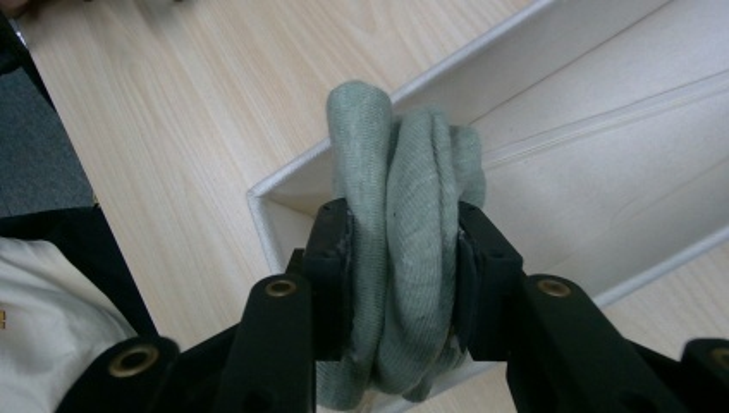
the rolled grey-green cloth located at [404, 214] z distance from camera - 0.087 m
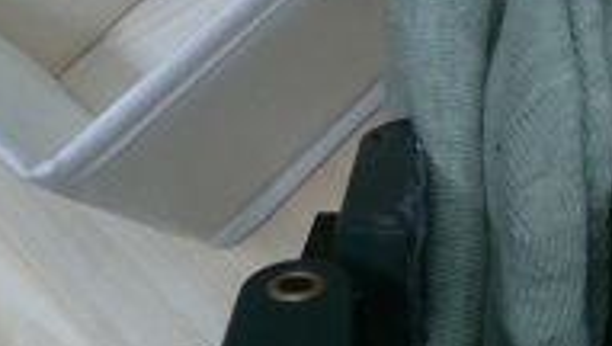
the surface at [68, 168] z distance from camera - 0.188 m
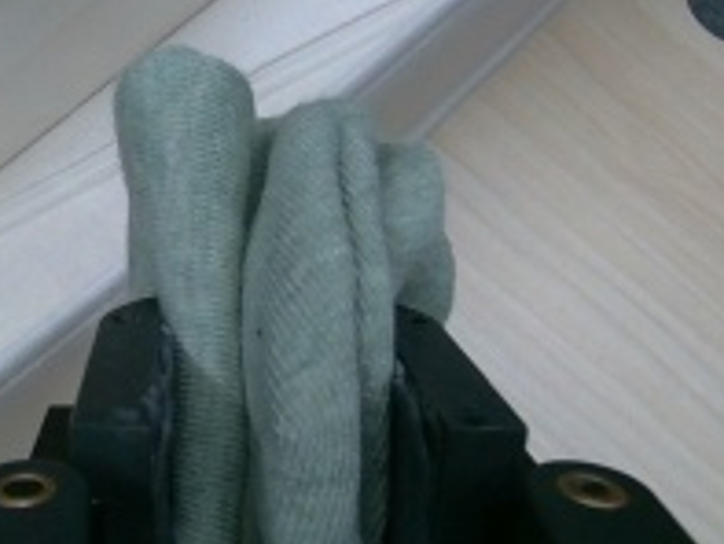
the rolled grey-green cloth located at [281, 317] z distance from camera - 0.086 m
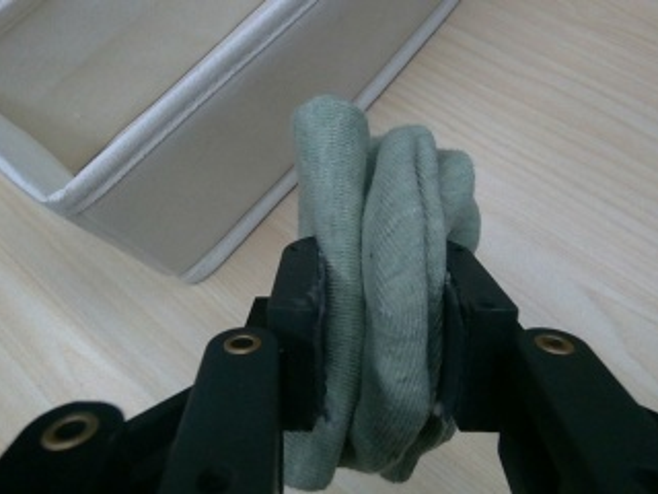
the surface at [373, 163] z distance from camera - 0.106 m
